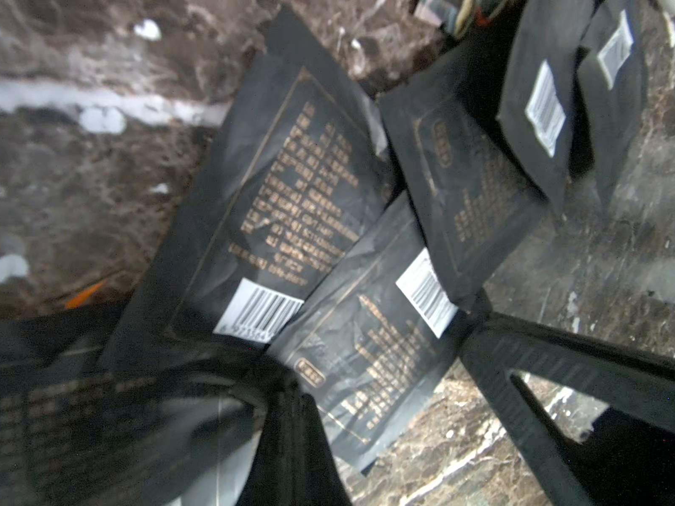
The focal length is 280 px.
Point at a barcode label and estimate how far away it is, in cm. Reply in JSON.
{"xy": [261, 310], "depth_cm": 7.8}
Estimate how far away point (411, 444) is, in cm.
13.5
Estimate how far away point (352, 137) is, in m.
0.08
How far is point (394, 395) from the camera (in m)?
0.11
